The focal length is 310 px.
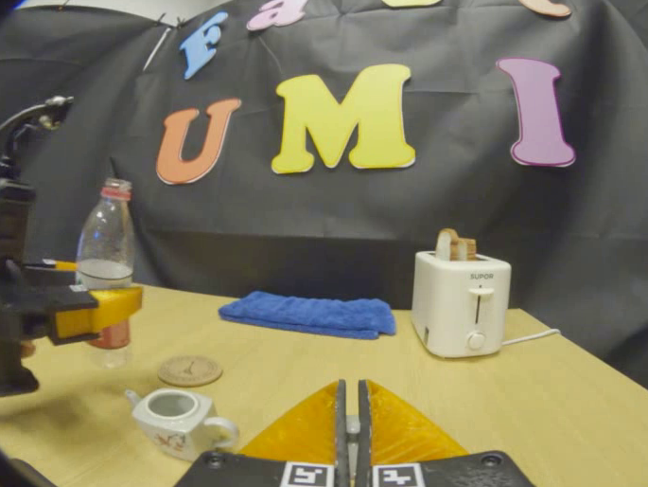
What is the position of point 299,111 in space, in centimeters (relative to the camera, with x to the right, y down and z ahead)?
(-7.1, -38.7, 71.5)

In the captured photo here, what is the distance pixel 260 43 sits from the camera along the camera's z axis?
2.556ft

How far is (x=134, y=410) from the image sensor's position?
0.167 m

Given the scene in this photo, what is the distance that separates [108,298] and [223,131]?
2.410 ft

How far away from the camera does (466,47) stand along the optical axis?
540 mm

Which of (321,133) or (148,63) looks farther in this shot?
(148,63)

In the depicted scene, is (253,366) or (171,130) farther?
(171,130)

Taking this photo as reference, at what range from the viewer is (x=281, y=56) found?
2.439 ft

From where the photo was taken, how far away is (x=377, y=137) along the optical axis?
63.6 cm

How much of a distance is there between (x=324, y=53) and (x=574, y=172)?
717 millimetres

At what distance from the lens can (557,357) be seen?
0.332 metres

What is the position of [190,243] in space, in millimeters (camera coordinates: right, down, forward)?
(-392, -3, 825)

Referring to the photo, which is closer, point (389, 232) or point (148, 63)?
point (389, 232)

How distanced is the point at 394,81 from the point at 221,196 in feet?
1.832

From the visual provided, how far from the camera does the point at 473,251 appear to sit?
456 mm

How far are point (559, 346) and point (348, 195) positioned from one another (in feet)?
1.823

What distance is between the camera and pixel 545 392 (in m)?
0.251
